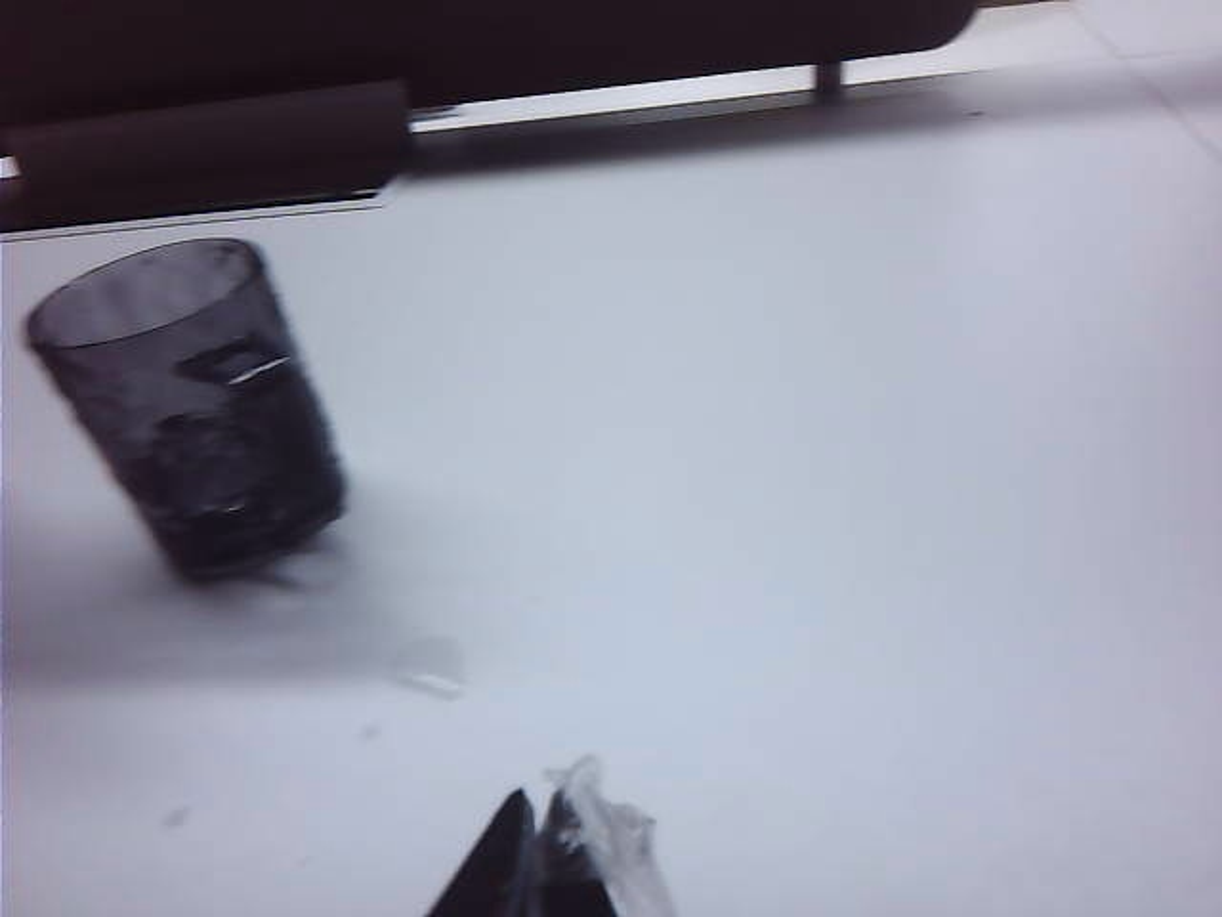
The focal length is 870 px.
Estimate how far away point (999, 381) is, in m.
0.34
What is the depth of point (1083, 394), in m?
0.33
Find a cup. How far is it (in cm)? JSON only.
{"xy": [191, 400], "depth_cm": 27.6}
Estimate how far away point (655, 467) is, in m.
0.33
